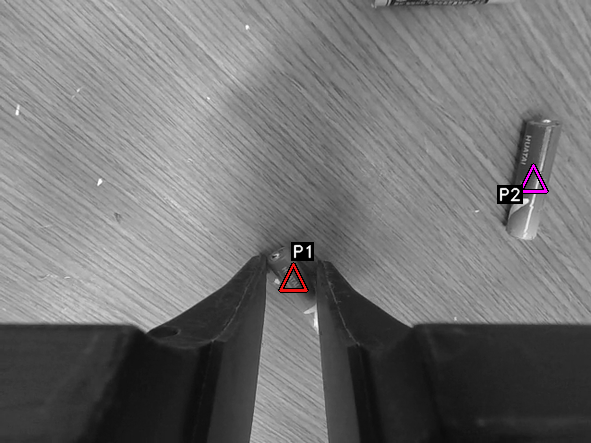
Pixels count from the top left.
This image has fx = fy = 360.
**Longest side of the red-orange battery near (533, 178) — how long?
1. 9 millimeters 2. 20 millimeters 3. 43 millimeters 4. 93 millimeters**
3

